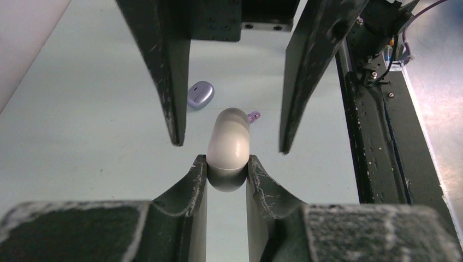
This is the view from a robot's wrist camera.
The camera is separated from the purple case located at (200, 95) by four hundred sixty-seven millimetres.
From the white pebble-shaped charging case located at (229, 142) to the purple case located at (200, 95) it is three hundred fifty-three millimetres.
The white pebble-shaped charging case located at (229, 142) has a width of twenty-four millimetres.
